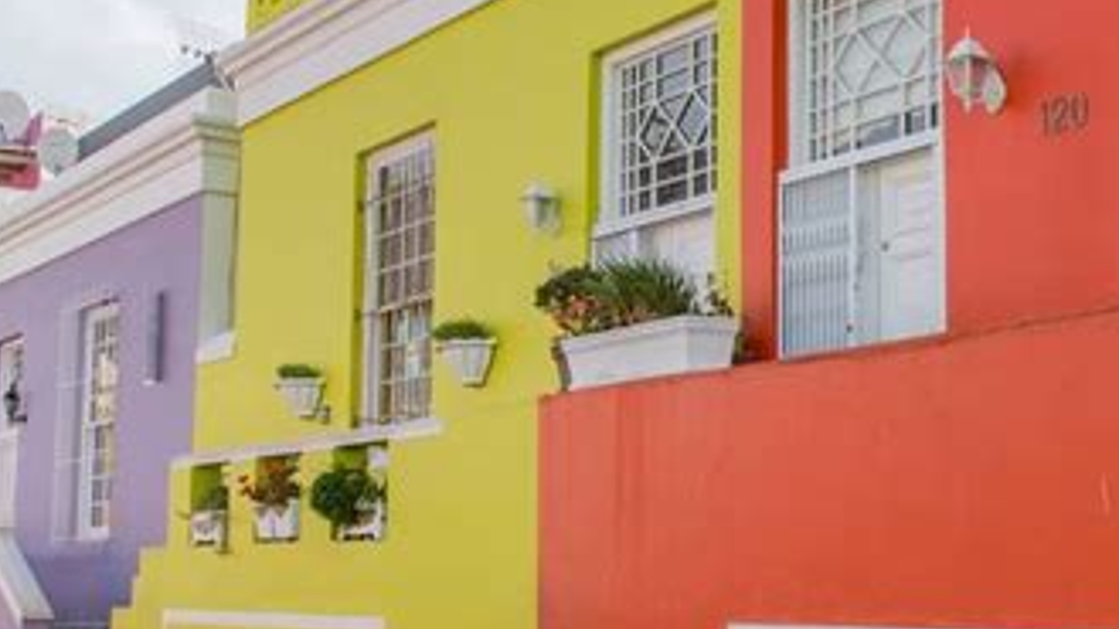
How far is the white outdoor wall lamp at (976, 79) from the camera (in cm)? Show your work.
Endpoints: (971, 35), (971, 112)
Physical span ≈ 31.2 cm
Apparent span = 112 - 35 = 77 px
Focal length ≈ 1810 px
Depth = focal length × physical span / apparent span = 1810 × 31.2 / 77 = 733.4 cm
